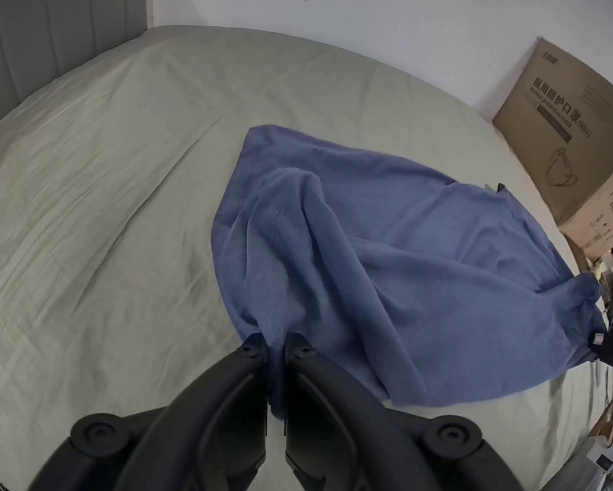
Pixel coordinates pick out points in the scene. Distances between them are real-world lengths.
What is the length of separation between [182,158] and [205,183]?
4.9 centimetres

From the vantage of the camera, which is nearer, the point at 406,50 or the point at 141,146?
the point at 141,146

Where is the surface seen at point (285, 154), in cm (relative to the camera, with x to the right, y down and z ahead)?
(-2.1, -9.8, 25.3)

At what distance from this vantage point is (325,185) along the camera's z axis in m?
0.246

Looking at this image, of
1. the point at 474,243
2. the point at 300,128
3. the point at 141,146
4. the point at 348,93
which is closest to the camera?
the point at 141,146

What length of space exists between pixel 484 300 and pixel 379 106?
1.312ft

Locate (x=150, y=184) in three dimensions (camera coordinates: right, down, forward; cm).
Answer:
(-15.7, -6.1, 20.9)

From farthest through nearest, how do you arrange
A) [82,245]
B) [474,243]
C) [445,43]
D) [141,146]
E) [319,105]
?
1. [445,43]
2. [319,105]
3. [474,243]
4. [141,146]
5. [82,245]

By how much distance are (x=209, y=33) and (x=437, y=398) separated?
0.971 m

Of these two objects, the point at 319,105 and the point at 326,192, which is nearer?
the point at 326,192

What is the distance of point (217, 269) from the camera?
18.0 cm

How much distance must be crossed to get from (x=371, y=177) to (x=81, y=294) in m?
0.313

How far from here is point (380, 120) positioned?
0.397m

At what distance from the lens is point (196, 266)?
18.4 cm

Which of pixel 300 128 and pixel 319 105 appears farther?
pixel 319 105

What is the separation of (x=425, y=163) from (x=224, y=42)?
1.975 feet

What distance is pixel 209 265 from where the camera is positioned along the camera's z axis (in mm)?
188

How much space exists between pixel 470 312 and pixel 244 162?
0.280 m

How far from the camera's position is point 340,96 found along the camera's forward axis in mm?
411

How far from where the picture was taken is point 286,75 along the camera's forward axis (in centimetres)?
41.2

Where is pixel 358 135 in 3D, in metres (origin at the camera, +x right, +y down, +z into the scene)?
(0.082, -0.165, 0.344)

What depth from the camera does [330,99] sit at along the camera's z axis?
391 millimetres

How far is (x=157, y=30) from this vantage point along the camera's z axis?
0.540m
